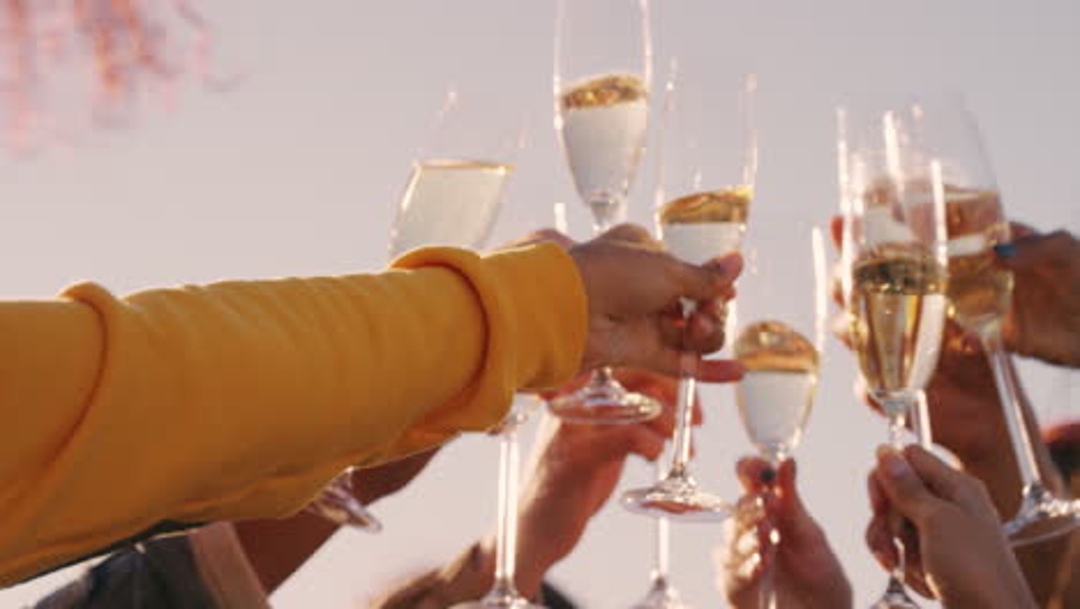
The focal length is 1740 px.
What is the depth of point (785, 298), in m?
1.036
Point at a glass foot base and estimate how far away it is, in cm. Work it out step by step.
Position in the image: (677, 501)
Edge pixels: (624, 497), (732, 508)
Span in pixels = √((732 - 624)² + (508 - 497)²) = 109 px
Physical span ≈ 5.4 cm
Depth = focal length · physical span / span in pixels = 1740 · 5.4 / 109 = 86.2 cm
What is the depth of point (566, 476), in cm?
109.6
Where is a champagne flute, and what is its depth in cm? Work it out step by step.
Position in the image: (698, 238)
Edge pixels: (679, 515), (702, 72)
Span in pixels = √((702 - 679)² + (515 - 72)²) = 444 px
Physical span ≈ 24.0 cm
Depth = focal length · physical span / span in pixels = 1740 · 24.0 / 444 = 94.1 cm
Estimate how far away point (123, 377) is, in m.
0.614
